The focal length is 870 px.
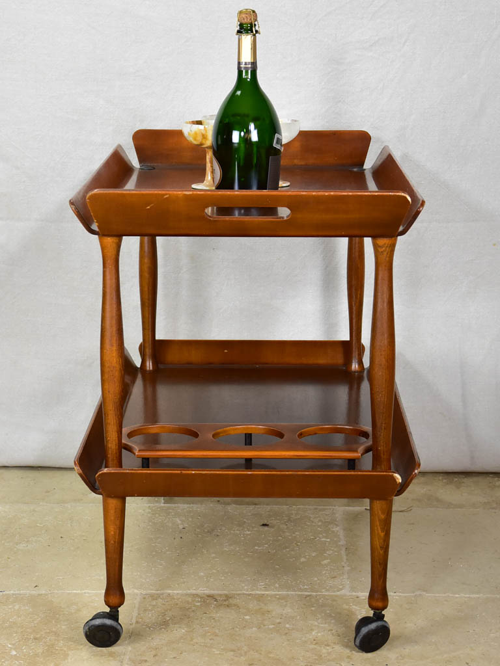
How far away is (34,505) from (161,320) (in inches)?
22.2

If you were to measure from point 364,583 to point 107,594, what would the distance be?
540mm

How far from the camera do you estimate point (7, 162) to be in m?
2.17

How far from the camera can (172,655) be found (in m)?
1.57

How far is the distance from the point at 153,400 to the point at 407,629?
2.21ft

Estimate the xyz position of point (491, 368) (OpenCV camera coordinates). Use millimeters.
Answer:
(636, 94, 2293)

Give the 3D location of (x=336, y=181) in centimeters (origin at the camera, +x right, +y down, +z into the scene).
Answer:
(17, -30, 173)

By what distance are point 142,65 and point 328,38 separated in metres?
0.45

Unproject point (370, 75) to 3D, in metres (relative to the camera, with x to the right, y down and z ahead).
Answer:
(0.29, -0.62, 2.10)

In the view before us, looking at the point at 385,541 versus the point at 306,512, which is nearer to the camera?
the point at 385,541

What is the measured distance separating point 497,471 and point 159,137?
1.25 metres

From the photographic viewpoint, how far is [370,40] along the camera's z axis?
208cm

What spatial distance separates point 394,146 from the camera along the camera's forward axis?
214 centimetres

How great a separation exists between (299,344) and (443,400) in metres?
0.53

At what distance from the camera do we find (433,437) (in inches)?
91.6

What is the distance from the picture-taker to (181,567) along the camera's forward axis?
6.09 ft

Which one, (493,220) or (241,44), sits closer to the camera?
(241,44)

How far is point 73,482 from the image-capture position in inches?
89.6

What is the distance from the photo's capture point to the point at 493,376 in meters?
2.29

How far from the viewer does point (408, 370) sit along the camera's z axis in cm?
230

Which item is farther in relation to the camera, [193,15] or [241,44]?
[193,15]
